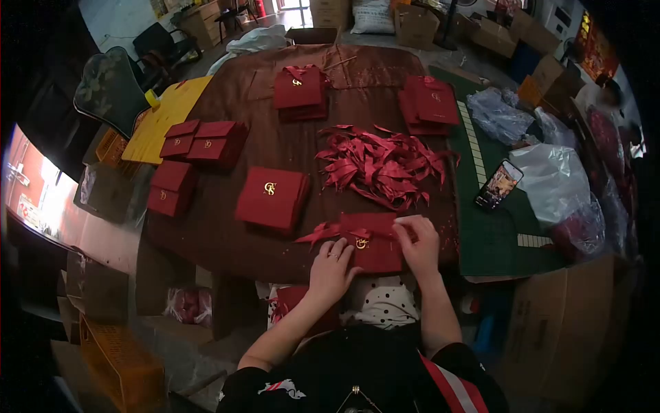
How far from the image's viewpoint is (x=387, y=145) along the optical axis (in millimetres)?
530

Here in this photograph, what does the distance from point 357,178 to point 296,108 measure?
0.321 m

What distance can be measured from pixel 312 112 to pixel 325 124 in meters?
0.060

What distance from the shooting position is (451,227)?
481 mm

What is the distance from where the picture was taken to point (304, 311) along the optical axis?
368 mm

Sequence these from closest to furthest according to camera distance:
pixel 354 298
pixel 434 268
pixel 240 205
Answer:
pixel 434 268 < pixel 240 205 < pixel 354 298

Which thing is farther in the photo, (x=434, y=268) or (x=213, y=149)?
(x=213, y=149)

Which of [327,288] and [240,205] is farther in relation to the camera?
[240,205]

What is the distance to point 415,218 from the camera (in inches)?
14.85

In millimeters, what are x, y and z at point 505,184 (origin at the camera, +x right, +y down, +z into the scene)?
(445, -58, 393)

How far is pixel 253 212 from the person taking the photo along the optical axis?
484mm

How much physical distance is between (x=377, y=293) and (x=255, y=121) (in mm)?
639

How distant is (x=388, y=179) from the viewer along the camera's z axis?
0.508 m

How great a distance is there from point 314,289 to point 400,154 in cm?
39.3

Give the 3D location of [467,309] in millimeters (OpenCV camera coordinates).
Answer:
(609, 451, 710)

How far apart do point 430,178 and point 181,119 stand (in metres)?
1.004

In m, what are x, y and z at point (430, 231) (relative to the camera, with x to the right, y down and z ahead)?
(0.188, 0.045, 0.363)

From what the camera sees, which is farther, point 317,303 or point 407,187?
point 407,187

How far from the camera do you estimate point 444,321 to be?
1.097 ft

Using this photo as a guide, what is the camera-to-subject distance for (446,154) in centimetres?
54.6

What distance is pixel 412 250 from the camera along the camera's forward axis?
0.365 meters

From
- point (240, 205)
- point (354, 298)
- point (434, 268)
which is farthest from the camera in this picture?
point (354, 298)

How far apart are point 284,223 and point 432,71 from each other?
91.6 cm
